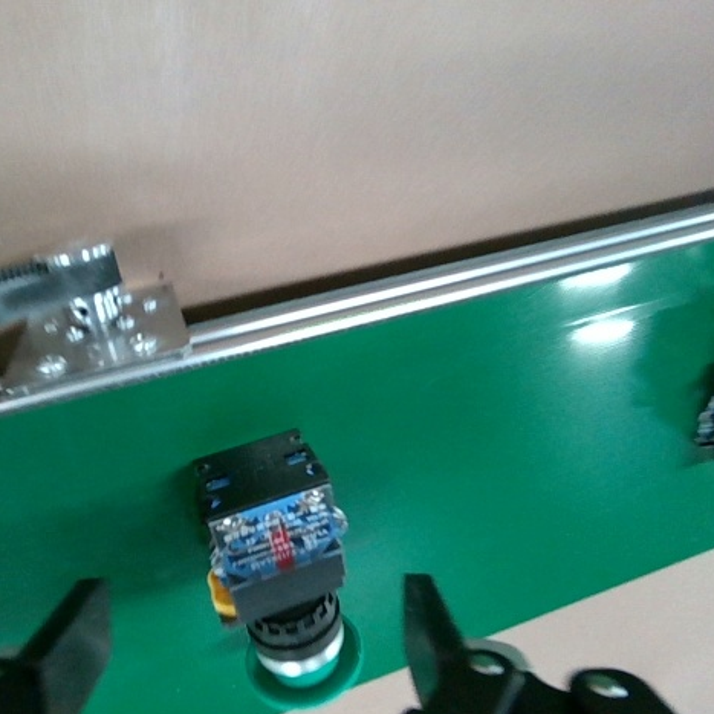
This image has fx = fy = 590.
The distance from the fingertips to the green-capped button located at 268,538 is 19 millimetres.
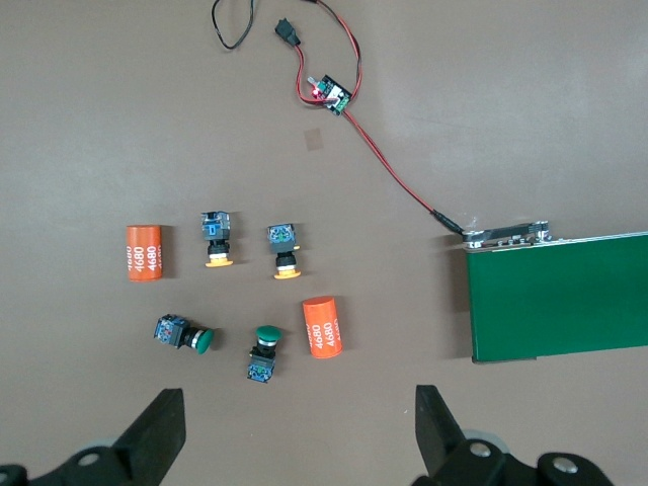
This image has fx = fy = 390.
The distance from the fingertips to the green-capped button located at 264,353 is 438 millimetres.
